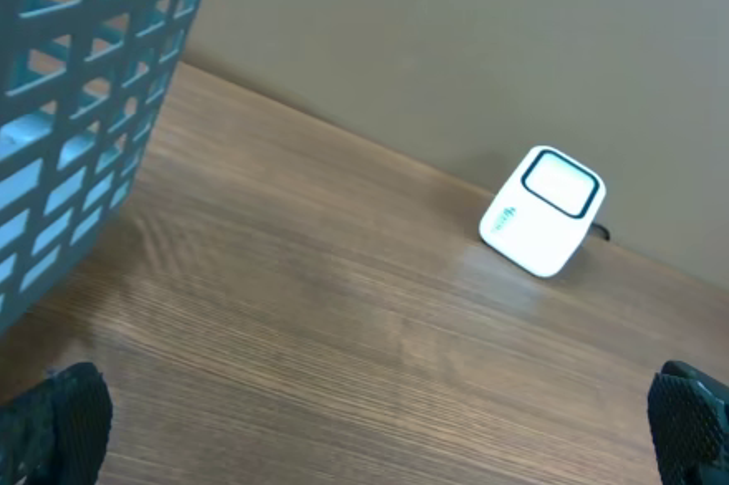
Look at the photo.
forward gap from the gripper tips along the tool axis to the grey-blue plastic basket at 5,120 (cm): 7.1
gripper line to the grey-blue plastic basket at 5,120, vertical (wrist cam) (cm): 2.8 up
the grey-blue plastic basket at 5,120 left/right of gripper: left
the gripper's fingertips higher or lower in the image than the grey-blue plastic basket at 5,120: lower
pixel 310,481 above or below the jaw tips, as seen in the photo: below
